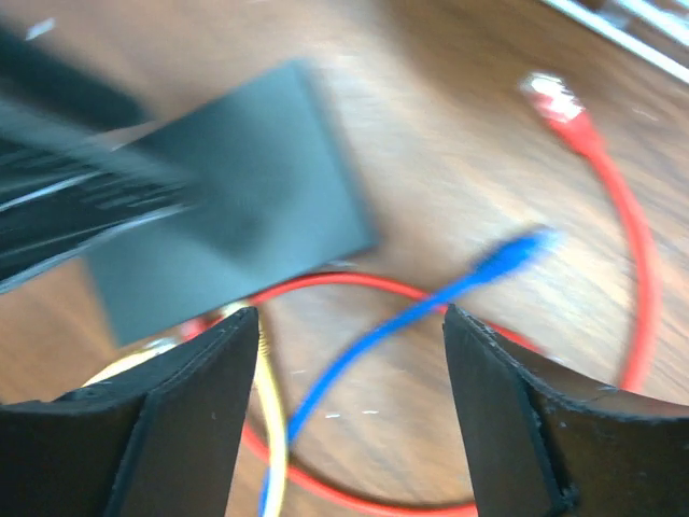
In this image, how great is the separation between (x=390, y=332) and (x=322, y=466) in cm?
9.2

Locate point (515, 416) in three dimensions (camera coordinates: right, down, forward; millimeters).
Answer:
(32, 30, 83)

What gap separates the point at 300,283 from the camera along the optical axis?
0.773ft

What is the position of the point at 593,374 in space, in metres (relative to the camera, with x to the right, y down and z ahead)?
(0.125, 0.056, 0.217)

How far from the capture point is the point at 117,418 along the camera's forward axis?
6.1 centimetres

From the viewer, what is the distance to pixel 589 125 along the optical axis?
205 mm

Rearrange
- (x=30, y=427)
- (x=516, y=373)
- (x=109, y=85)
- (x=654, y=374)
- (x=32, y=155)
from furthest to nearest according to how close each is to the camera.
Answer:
(x=654, y=374)
(x=109, y=85)
(x=32, y=155)
(x=516, y=373)
(x=30, y=427)

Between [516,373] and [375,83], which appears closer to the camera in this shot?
[516,373]

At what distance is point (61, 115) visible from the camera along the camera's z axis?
18.6 centimetres

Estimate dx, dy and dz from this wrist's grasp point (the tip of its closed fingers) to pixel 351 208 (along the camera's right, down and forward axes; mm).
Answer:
(1, -45, 55)

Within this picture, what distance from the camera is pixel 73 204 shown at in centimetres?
13.5

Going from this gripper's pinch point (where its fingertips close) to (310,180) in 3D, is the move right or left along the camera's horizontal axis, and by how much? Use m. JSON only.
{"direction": "left", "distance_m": 0.019}

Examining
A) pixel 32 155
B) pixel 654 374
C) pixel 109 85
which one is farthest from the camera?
pixel 654 374

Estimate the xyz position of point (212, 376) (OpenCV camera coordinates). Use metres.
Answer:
(-0.034, 0.027, 0.101)

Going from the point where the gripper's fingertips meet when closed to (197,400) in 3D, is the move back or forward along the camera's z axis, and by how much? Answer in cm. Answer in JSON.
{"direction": "back", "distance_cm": 5.7}

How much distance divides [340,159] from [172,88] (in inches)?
4.57

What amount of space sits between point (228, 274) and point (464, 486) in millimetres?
174

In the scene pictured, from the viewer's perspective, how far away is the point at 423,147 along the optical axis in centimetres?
22.1

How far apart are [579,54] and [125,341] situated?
0.281 meters

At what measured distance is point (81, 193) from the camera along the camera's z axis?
0.444ft

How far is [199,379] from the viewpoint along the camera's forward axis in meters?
0.093

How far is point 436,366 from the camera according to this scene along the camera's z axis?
9.09 inches

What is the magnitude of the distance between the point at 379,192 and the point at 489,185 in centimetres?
5.7

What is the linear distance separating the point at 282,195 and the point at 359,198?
3.8 centimetres

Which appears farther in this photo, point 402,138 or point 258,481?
point 258,481

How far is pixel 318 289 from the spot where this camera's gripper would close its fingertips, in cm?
9.0

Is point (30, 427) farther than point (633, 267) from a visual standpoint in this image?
No
